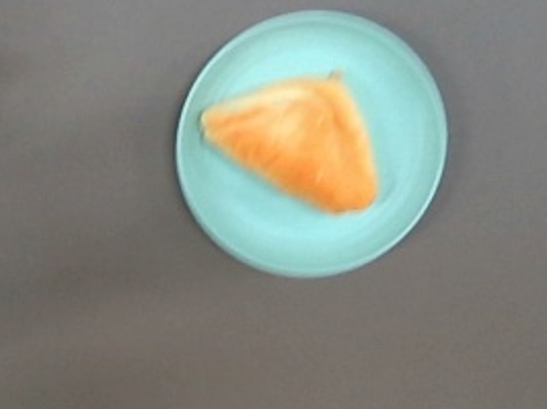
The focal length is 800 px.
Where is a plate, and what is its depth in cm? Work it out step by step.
Pixel: (264, 227)
Opposite edges: (177, 143), (445, 143)
Size in the image = 445 - 177 = 268 px
Real size ≈ 20.0 cm
Depth = focal length × real size / size in the image = 800 × 20.0 / 268 = 59.7 cm
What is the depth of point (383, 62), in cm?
57.9
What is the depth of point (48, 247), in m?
0.648
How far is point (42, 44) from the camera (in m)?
0.600
